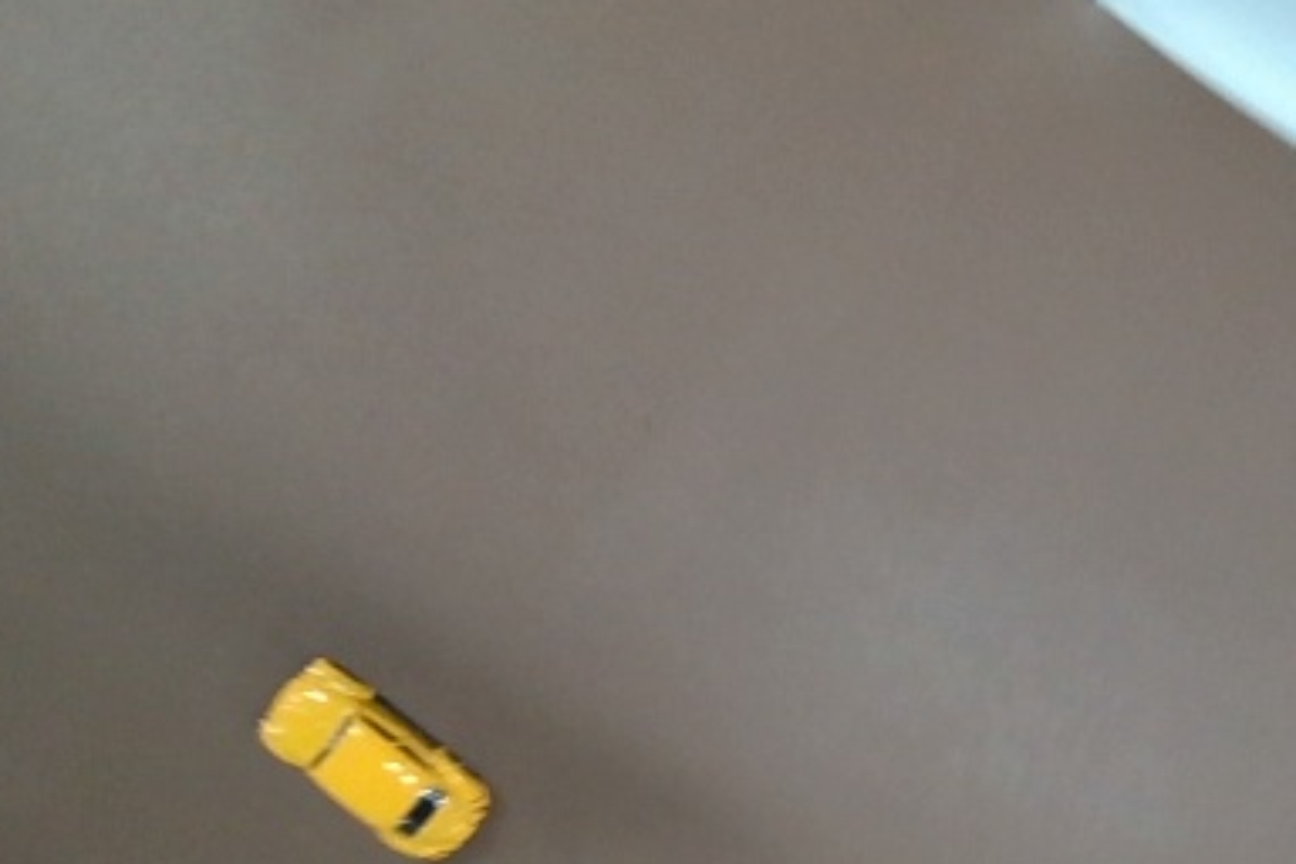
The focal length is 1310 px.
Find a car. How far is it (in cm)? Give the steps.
Location: (376, 764)
Endpoints: (280, 688), (471, 840)
Size in pixels = √((471 - 280)² + (840 - 688)²) = 244 px
Actual size ≈ 10.8 cm
Depth = focal length × actual size / size in pixels = 1310 × 10.8 / 244 = 58.0 cm
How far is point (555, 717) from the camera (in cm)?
60.7
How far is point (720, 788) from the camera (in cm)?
60.6
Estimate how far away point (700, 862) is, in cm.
60.4
